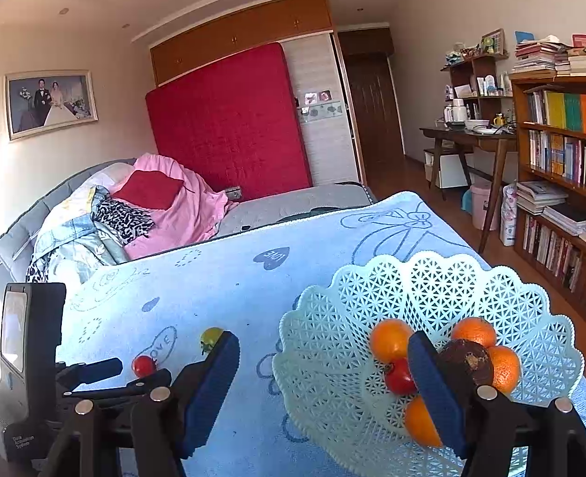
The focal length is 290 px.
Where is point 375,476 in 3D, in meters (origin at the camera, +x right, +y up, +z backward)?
(0.033, -0.102, -0.088)

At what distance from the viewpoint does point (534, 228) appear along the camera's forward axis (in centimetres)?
126.5

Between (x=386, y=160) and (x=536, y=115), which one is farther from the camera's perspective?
(x=386, y=160)

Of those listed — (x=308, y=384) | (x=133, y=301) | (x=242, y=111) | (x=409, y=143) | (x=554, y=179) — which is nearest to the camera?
(x=308, y=384)

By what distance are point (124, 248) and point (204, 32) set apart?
321.4 cm

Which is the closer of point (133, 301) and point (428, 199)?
point (133, 301)

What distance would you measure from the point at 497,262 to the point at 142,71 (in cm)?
424.3

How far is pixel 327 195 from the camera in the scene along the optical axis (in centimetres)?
200.6

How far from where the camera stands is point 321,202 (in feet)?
6.15

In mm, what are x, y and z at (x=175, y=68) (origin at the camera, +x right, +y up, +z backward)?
(-1594, 2257, -3085)

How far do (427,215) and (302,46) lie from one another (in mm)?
3257

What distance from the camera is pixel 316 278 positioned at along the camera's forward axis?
1.197ft

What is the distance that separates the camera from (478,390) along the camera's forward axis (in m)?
0.06

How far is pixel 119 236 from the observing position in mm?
1183

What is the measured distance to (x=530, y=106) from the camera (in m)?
1.08

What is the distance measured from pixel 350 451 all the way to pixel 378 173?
431.7cm

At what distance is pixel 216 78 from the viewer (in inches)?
112.30

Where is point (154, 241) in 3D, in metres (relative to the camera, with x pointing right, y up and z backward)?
(-0.698, -0.003, -1.319)

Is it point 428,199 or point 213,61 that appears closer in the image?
point 428,199

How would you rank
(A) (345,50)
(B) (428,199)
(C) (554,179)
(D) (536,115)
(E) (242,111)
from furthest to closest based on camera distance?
(A) (345,50) > (E) (242,111) > (B) (428,199) > (D) (536,115) > (C) (554,179)

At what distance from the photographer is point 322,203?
186.9 cm

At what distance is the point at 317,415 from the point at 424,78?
4.06 metres

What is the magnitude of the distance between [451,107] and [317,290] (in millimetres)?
2359
